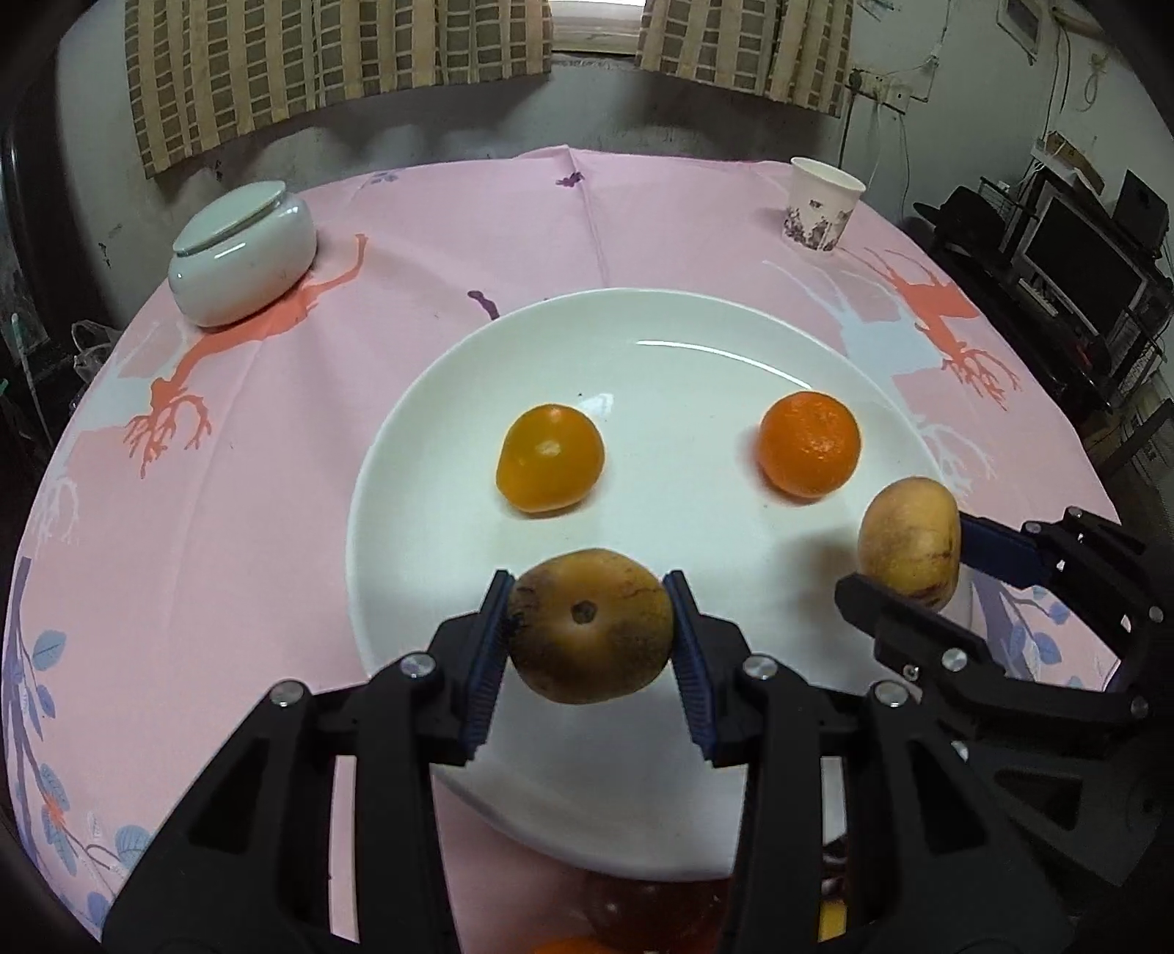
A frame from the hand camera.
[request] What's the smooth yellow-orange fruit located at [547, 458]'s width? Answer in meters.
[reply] Something like 0.038 m.
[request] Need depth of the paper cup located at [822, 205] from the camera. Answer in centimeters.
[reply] Roughly 30.2 cm from the viewpoint.
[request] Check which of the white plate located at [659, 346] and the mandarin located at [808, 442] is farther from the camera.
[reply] The farther one is the white plate.
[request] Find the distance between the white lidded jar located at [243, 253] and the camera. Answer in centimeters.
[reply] I'd say 22.8 cm.
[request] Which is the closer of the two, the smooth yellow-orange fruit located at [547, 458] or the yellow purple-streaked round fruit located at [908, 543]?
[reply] Going with the yellow purple-streaked round fruit.
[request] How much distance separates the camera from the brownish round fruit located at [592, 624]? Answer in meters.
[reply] 0.096 m from the camera.
